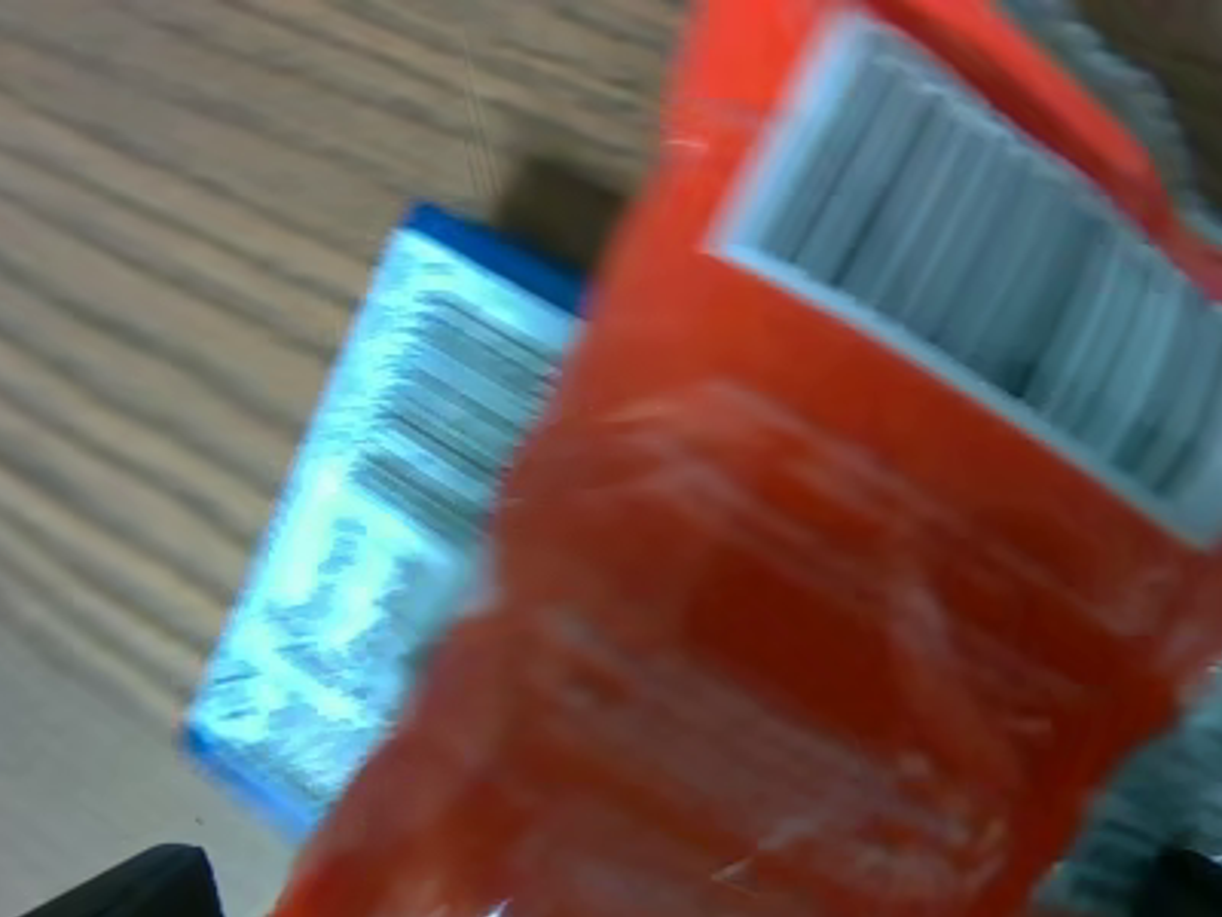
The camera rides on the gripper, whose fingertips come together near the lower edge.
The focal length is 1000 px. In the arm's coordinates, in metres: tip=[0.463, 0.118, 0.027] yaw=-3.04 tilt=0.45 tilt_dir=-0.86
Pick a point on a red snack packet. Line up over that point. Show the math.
Red snack packet: at (1037, 567)
Going straight down, the gripper lands at: (658, 902)
Error right in the image ≈ 0.032 m
Error up in the image ≈ 0.035 m
Image right, in the arm's axes = (cos(yaw), sin(yaw)) = (cos(-3.04), sin(-3.04)) = (-0.995, -0.101)
Image up, in the arm's axes = (-sin(yaw), cos(yaw)) = (0.101, -0.995)
Move = error right × image right + error up × image up = 0.032 × (-0.995, -0.101) + 0.035 × (0.101, -0.995) = (-0.028, -0.038) m
Goal = tip + move = (0.463, 0.118) + (-0.028, -0.038) = (0.435, 0.080) m
Length of the move = √((-0.028)² + (-0.038)²) = 0.047 m
Lined up to begin with (within 0.02 m)? 0.047 ≥ 0.02, so no
